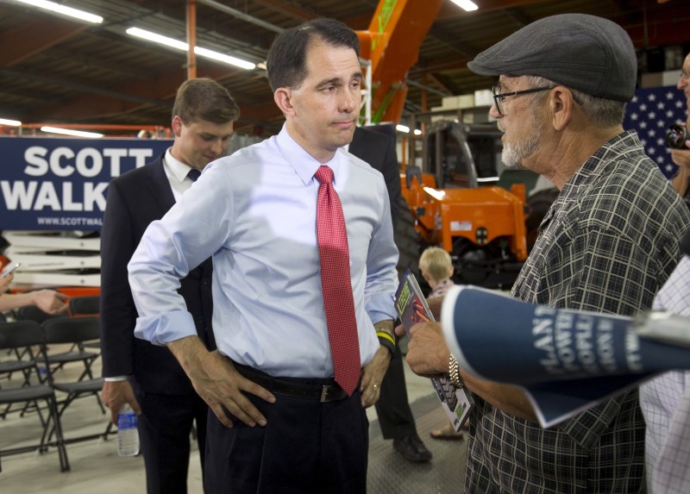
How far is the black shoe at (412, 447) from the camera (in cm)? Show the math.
Edges: (394, 449), (429, 450)
Real span parallel to the image plane: about 20.4 cm
Apparent span = sqrt((429 - 394)^2 + (450 - 449)^2) = 35 px
Focal length: about 650 px
Distance = focal length * real span / apparent span = 650 * 20.4 / 35 = 378.9 cm
